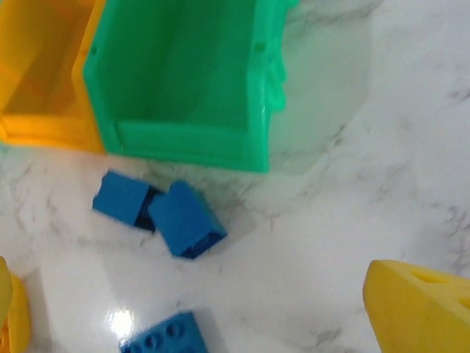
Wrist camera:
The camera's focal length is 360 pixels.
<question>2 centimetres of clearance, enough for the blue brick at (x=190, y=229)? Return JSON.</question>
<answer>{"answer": false}</answer>
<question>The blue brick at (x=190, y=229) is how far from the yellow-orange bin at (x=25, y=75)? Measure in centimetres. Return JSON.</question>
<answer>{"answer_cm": 22.3}</answer>
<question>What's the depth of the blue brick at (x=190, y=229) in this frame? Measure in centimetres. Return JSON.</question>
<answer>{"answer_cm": 22.1}</answer>
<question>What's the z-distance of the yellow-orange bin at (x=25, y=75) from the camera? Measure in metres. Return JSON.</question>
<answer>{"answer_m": 0.337}</answer>
